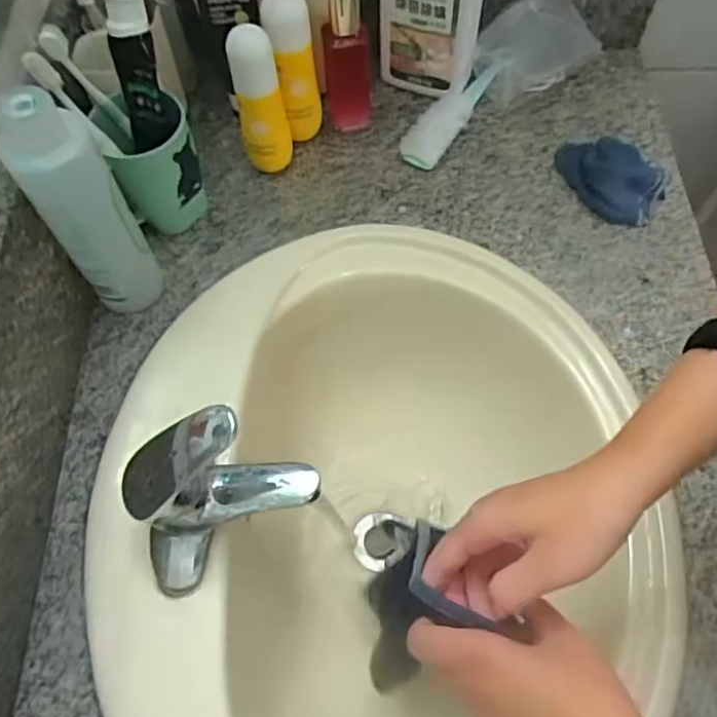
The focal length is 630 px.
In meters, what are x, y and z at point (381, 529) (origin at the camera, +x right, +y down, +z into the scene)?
(0.024, 0.176, 0.640)

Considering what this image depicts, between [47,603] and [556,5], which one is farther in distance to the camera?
[556,5]

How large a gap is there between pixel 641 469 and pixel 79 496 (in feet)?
1.377

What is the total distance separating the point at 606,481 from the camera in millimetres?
328

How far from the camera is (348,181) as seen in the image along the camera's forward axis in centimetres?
65.2

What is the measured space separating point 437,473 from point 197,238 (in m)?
0.336

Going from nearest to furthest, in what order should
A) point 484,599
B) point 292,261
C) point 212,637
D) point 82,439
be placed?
point 484,599
point 212,637
point 82,439
point 292,261

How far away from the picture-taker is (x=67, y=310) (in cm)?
53.6

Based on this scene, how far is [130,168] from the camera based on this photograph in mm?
548

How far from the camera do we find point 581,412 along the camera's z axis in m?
0.605

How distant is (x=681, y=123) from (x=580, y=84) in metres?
0.198

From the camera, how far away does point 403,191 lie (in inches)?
25.34

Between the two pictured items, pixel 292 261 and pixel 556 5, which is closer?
pixel 292 261

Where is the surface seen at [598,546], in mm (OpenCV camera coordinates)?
(120, 94, 309)

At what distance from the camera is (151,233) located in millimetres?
618

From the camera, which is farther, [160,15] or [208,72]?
[208,72]

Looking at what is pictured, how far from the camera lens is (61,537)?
1.618 ft

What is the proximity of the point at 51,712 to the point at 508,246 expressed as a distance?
54.0cm

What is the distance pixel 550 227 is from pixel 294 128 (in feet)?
0.915

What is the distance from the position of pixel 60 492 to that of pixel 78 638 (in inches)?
4.55

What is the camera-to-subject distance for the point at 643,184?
2.020 ft

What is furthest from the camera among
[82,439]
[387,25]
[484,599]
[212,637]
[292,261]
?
[387,25]

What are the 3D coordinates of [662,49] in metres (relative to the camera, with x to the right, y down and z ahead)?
(0.356, -0.361, 0.736)
